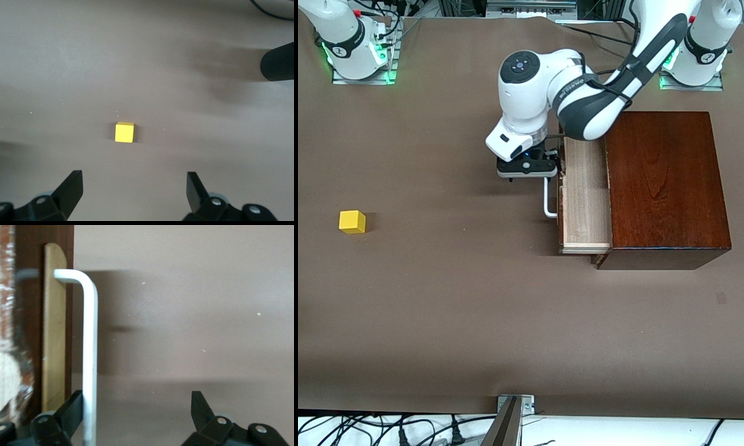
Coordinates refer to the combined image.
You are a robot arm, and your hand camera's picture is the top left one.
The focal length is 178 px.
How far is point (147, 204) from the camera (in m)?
0.573
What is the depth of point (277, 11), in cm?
51.1
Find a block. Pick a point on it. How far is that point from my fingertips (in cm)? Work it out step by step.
Where the fingertips would meet: pixel (136, 176), depth ≈ 16.4 cm
Block: pixel (124, 132), depth ≈ 49.2 cm
Forward = object depth − fingertip depth = 49.2 − 16.4 = 32.8 cm
Right of the fingertips ≈ -5.5 cm
Down from the fingertips ≈ 0.0 cm
Straight-line distance = √(forward² + right² + down²) = √(32.8² + (-5.5)² + 0.0²) = 33.3 cm
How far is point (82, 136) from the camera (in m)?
0.548
